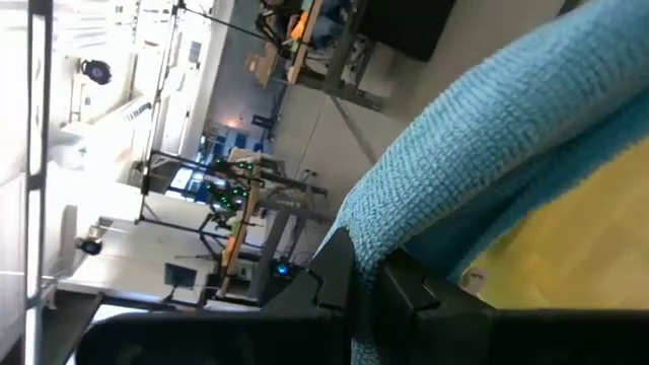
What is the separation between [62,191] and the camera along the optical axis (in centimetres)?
390.7

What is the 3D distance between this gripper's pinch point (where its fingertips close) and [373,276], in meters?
0.028

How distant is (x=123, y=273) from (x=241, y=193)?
2.483 meters

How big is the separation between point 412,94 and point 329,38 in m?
1.189

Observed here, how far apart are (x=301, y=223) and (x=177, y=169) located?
186.3 centimetres

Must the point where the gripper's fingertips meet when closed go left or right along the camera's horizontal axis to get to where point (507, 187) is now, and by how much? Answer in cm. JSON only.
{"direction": "right", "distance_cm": 3.7}

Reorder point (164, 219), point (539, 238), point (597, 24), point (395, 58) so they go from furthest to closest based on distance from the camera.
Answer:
point (164, 219) → point (395, 58) → point (539, 238) → point (597, 24)

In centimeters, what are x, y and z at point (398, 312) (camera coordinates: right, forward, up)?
(1.4, 6.5, -2.5)

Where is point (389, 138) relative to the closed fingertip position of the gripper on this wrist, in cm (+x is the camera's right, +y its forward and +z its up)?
(47.7, 245.7, 38.9)

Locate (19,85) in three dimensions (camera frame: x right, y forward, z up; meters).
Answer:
(-2.815, 2.973, 0.915)

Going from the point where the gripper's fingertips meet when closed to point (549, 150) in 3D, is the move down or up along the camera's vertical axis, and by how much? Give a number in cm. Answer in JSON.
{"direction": "up", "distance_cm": 2.8}

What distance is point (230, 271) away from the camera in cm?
321.7

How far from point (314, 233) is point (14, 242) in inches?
122.20

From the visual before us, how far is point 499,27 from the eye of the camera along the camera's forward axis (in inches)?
68.42

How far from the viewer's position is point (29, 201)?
10.557 ft

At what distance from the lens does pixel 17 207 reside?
3.303 metres

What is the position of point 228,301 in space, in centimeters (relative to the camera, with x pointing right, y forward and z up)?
(-108.0, 357.4, -126.7)

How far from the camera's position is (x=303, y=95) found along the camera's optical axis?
455.4cm

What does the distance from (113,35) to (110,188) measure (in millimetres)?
1909

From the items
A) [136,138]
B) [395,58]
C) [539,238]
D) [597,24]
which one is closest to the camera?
[597,24]

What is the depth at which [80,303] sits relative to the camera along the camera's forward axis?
171.13 inches

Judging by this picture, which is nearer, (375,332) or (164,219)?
(375,332)

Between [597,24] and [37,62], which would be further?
[37,62]

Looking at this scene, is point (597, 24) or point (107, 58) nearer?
point (597, 24)

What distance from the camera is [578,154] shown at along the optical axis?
80 millimetres

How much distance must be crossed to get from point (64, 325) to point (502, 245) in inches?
214.02

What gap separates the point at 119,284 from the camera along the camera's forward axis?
4374mm
